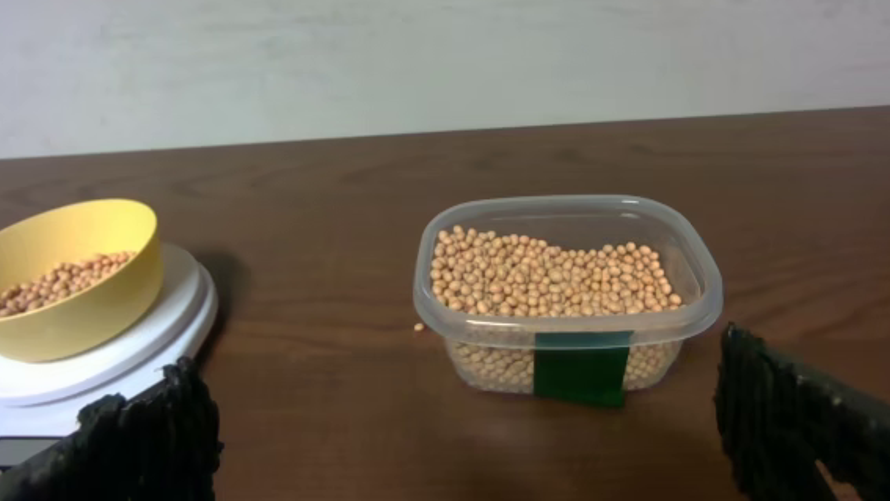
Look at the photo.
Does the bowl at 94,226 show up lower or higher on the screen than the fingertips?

The bowl at 94,226 is higher in the picture.

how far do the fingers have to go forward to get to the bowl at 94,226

Roughly 0.247 meters.

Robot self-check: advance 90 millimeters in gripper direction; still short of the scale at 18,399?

Yes.

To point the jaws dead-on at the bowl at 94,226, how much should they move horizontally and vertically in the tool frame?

The alignment correction needed for the bowl at 94,226 in the end effector's frame is 0.250 meters to the left and 0.084 meters down.

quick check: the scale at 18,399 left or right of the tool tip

Easy: left.

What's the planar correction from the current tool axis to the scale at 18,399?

Move 0.244 meters to the left and 0.142 meters down.

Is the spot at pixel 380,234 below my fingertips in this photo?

No.

